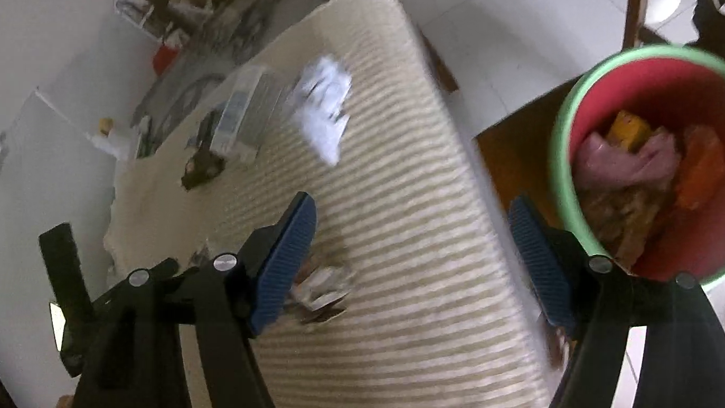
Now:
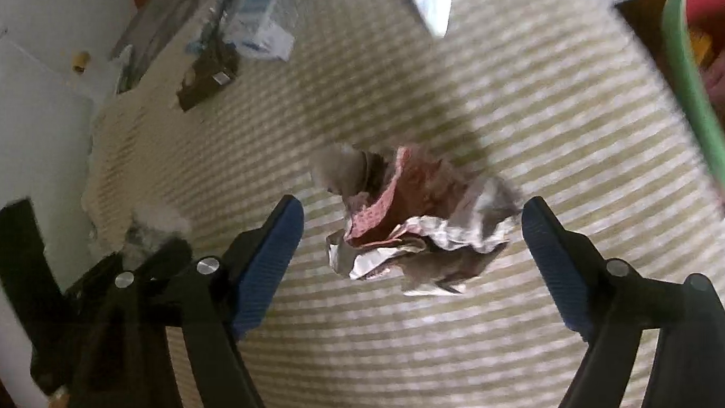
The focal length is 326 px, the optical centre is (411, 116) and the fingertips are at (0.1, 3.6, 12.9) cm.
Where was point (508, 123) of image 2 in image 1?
[362, 232]
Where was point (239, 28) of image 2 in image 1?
[218, 142]
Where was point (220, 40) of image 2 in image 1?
[209, 144]
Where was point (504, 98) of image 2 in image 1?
[363, 214]
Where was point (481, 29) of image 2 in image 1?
[357, 161]
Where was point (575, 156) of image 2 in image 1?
[399, 259]
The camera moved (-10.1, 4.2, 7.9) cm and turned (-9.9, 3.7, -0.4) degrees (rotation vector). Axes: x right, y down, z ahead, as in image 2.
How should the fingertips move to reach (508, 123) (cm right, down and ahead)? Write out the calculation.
Same point in image 1: (362, 232)
Lens distortion: small
Without the rotation = (362, 232) rotated by (9.9, -3.7, 0.4) degrees = (342, 172)
Shift in x = 342 - 508 = -166 px
Pixels from centre = 342 - 411 = -69 px
Depth = (focal length * move right - pixels from centre * move ahead) / shift = (326 * (-10.1) - (-69) * 7.9) / (-166) = (-3292.6 - (-545.1)) / (-166) = -2747.5 / (-166) = 16.6 cm
Right of the camera = (x - centre x) * depth / focal length = (508 - 411) * 16.6 / 326 = 4.9 cm
Down from the camera = (y - centre y) * depth / focal length = (123 - 116) * 16.6 / 326 = 0.4 cm
From the fingertips = (right, down, depth) - fingertips = (4.9, 0.4, 16.6) - (0.1, 3.6, 12.9) = (4.8, -3.2, 3.7) cm
Between the fingers? no
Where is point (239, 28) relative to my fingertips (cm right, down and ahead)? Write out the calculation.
Same point in image 1: (218, 142)
Lens distortion: too large to triangulate
Depth by eye ~ 22.0 cm
Right of the camera ~ -13.4 cm
Down from the camera ~ -6.8 cm
From the fingertips = (right, down, depth) - fingertips = (-13.4, -6.8, 22.0) - (0.1, 3.6, 12.9) = (-13.5, -10.4, 9.1) cm
Between the fingers? no
